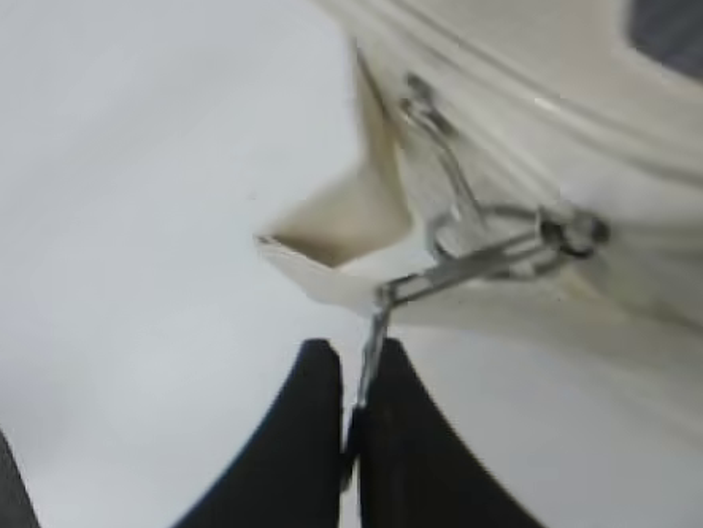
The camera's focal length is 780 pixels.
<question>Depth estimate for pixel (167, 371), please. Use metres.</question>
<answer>Approx. 0.268 metres</answer>
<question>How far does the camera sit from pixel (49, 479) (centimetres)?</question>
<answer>Approx. 27.3 centimetres</answer>
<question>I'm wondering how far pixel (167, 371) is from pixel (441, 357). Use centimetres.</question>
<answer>Approx. 9.7 centimetres</answer>
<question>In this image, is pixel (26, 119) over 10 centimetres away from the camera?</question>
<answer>Yes</answer>
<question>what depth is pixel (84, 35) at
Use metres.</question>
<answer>Approx. 0.341 metres</answer>
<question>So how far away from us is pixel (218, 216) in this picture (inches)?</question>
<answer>Approx. 11.0 inches</answer>
